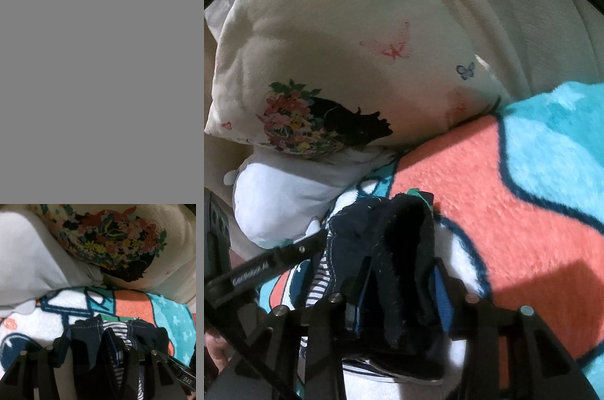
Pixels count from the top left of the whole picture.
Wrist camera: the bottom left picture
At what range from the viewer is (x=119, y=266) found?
0.500 feet

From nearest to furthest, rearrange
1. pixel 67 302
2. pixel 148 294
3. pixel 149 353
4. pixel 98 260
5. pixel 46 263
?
pixel 149 353 < pixel 46 263 < pixel 98 260 < pixel 67 302 < pixel 148 294

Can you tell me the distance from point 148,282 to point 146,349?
6.01 inches

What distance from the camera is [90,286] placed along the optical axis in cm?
21.3

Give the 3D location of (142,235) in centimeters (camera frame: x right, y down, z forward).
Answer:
(5.9, -8.5, 8.6)

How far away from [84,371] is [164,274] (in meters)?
0.240

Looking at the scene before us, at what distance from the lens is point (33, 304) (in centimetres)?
14.0

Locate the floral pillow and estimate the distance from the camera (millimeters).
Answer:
[119,241], 103 millimeters

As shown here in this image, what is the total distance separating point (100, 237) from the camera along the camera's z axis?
0.329 ft

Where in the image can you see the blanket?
(172, 309)

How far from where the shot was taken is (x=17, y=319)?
12.1 cm

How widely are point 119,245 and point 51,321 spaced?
0.161 meters

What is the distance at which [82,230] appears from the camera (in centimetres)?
9.3

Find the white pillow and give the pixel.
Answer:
(11,261)

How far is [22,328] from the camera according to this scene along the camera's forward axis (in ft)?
0.383

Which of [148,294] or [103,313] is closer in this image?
[103,313]

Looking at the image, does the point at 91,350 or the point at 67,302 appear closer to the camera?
the point at 91,350

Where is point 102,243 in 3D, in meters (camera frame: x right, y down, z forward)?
(0.008, -0.081, 0.110)

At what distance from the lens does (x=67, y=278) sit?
15.9 centimetres

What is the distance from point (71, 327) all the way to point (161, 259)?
0.183 m

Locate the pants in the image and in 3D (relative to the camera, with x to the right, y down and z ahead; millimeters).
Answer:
[142,337], at (65, 49, 115)
